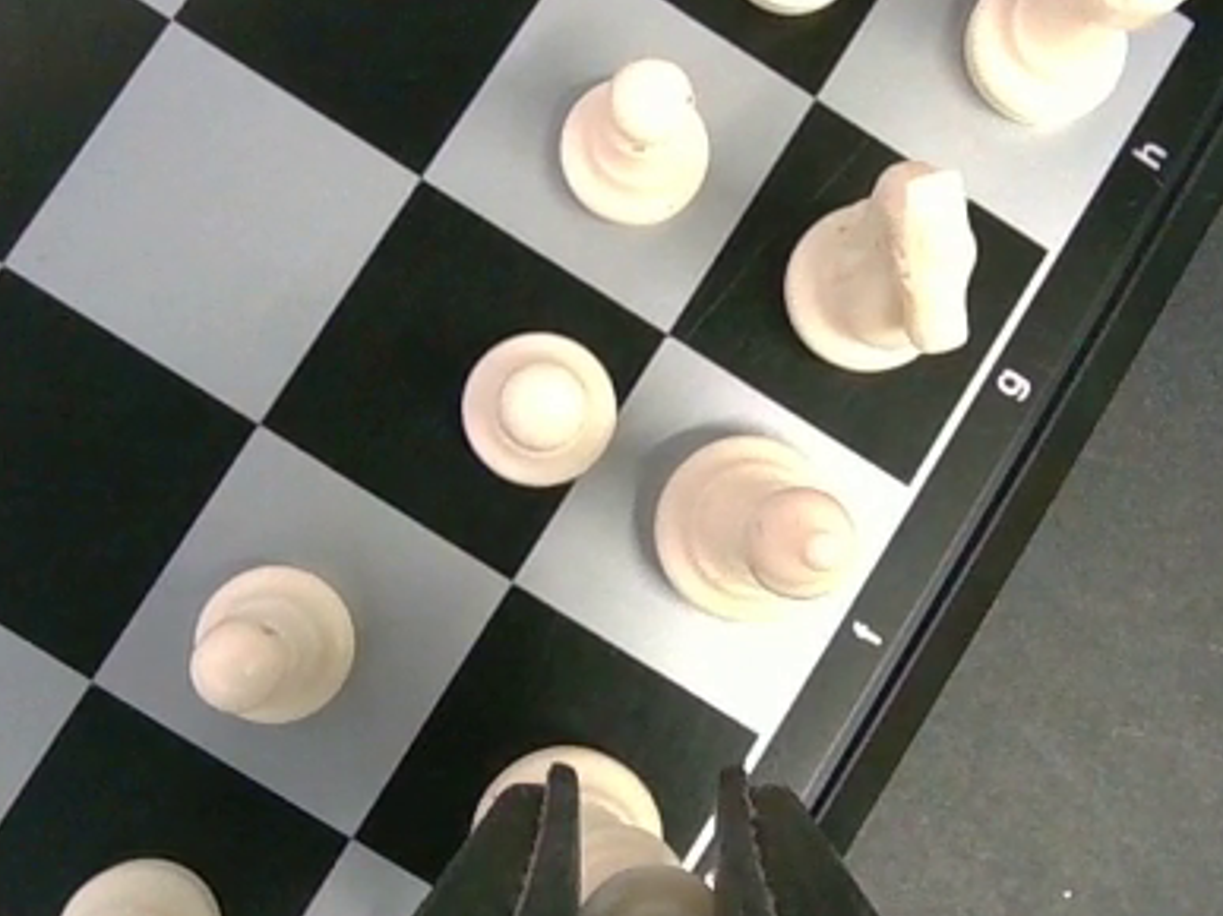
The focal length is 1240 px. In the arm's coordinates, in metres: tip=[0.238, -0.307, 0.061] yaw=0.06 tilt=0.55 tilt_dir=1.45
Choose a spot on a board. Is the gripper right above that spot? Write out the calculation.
Board: pixel (121, 26)
Where the gripper would land: (651, 848)
Offset right in the picture ≈ -0.054 m
Offset up in the picture ≈ 0.078 m
Picture right, in the arm's axes = (cos(yaw), sin(yaw)) = (cos(0.06), sin(0.06)) = (0.998, 0.060)
Picture up, in the arm's axes = (-sin(yaw), cos(yaw)) = (-0.060, 0.998)
Move = offset right × picture right + offset up × picture up = -0.054 × (0.998, 0.060) + 0.078 × (-0.060, 0.998) = (-0.059, 0.075) m
Target = tip + move = (0.238, -0.307) + (-0.059, 0.075) = (0.179, -0.232) m
Length of the move = √((-0.059)² + 0.075²) = 0.095 m
Lined up (within 0.02 m)? 0.095 ≥ 0.02, so no
